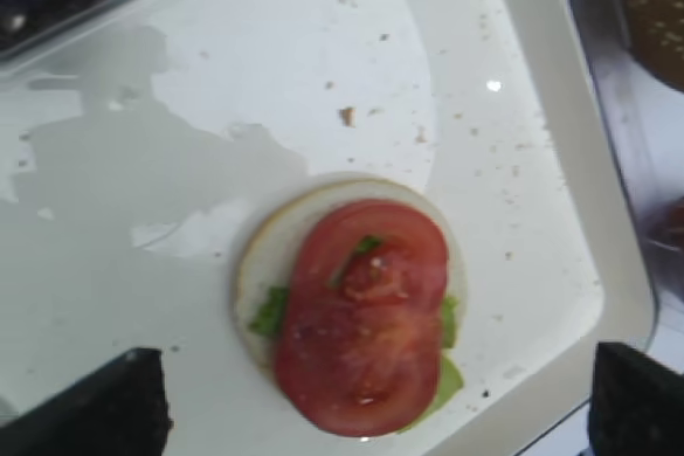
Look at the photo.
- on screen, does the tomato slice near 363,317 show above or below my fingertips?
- The tomato slice near 363,317 appears above the fingertips in the 2D image.
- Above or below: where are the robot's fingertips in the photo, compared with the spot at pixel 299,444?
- In the photo, the robot's fingertips are above the spot at pixel 299,444.
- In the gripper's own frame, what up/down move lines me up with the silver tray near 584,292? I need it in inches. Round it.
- Move 2in down.
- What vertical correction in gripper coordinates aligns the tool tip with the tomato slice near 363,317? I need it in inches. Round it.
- Move the gripper 1in down.
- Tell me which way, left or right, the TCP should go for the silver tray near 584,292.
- The silver tray near 584,292? right.
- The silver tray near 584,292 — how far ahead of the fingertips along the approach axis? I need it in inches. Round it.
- It's 6in.
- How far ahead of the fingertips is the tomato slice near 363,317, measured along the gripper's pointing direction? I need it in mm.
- Something like 79mm.
